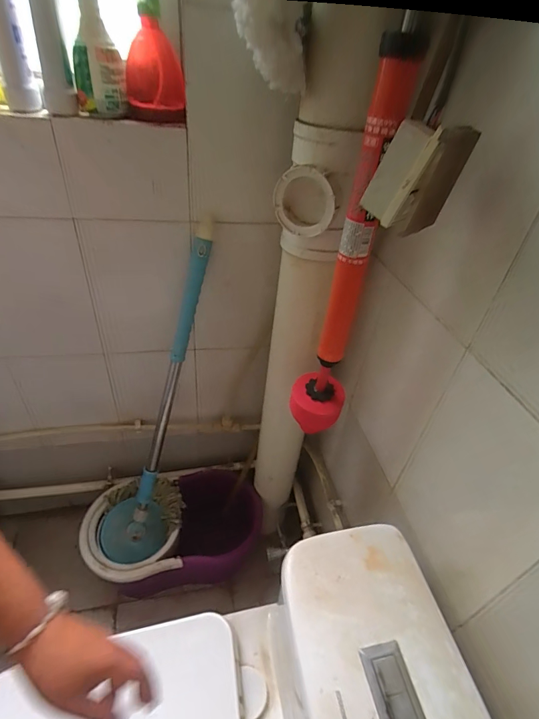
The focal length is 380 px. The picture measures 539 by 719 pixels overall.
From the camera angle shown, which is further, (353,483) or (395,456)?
(353,483)

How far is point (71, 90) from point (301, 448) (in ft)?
2.754

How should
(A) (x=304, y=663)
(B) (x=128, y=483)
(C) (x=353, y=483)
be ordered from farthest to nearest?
(B) (x=128, y=483), (C) (x=353, y=483), (A) (x=304, y=663)

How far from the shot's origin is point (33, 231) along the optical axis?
0.677 meters

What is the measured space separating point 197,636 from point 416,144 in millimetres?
735

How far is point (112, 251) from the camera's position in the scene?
74.9 cm

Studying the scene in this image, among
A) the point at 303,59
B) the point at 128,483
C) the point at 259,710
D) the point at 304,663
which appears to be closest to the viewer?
the point at 304,663

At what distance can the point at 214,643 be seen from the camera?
1.981 ft

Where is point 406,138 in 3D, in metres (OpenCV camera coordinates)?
(0.123, -0.199, 0.342)

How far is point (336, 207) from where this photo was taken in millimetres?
522

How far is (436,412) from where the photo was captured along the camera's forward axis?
52.4 cm

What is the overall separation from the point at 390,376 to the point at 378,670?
410 millimetres

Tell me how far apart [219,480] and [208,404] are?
0.234 metres

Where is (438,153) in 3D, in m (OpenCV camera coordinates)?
(0.148, -0.180, 0.333)

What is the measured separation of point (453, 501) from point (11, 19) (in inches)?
33.44

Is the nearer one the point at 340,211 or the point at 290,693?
the point at 340,211

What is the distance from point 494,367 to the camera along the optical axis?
1.396ft

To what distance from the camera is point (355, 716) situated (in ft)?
1.277

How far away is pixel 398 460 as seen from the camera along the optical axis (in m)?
0.612

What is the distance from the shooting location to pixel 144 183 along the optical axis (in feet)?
2.593

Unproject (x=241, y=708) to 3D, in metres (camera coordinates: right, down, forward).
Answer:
(-0.041, 0.519, 0.564)

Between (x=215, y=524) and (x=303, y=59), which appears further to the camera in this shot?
(x=215, y=524)

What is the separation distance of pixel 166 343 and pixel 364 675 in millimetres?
680
